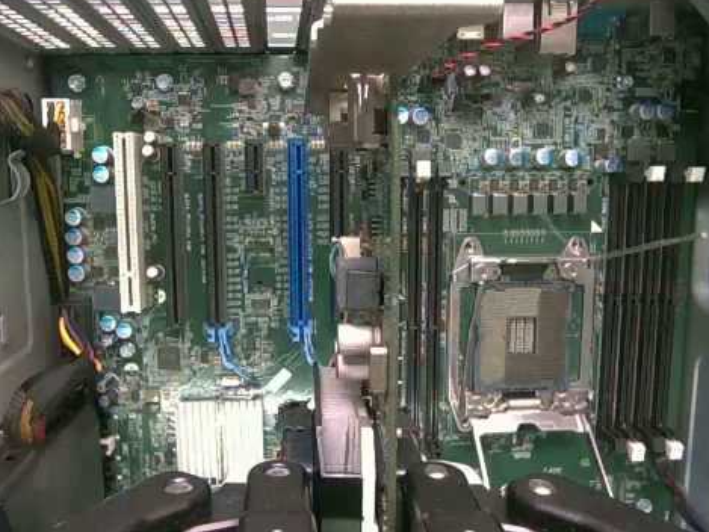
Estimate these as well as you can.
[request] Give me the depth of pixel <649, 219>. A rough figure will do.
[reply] The camera is 0.31 meters from pixel <649, 219>.
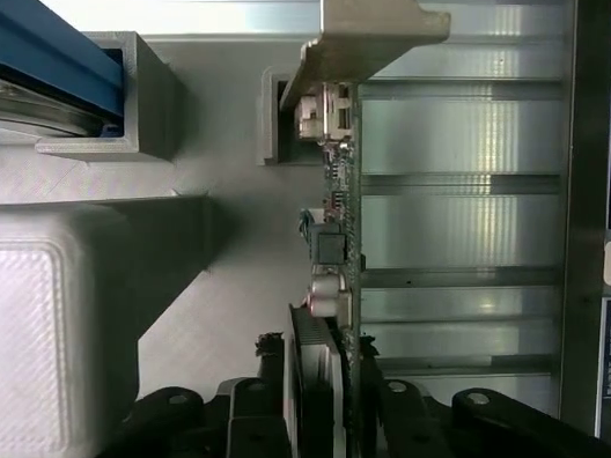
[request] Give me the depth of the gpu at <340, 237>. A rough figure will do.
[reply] The camera is 0.12 meters from the gpu at <340, 237>.
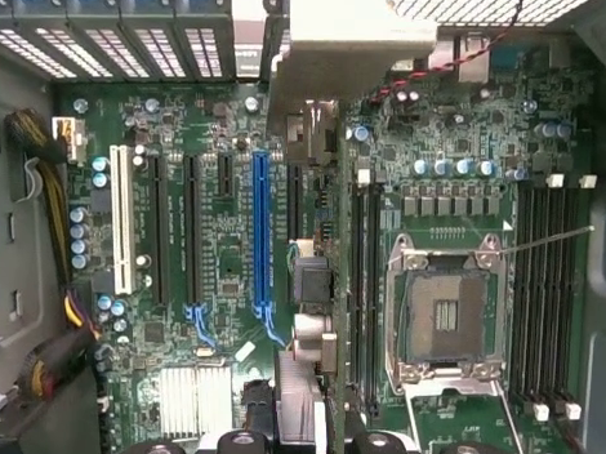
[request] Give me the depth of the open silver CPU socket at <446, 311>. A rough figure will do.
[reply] The camera is 0.32 meters from the open silver CPU socket at <446, 311>.
